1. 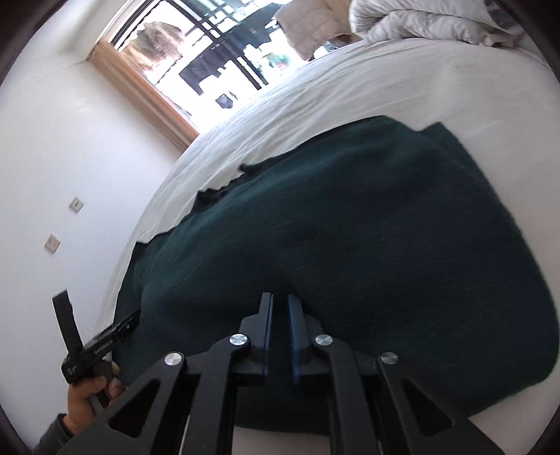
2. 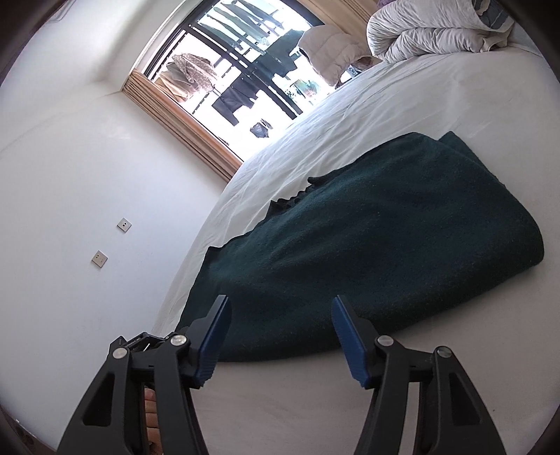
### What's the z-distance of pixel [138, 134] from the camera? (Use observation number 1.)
66.4 inches

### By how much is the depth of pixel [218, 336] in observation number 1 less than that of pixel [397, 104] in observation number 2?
8.4 inches

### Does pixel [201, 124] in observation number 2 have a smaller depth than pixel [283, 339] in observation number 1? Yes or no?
No

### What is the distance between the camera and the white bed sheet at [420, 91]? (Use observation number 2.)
12.1 inches

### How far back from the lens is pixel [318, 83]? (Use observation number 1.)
15.0 inches

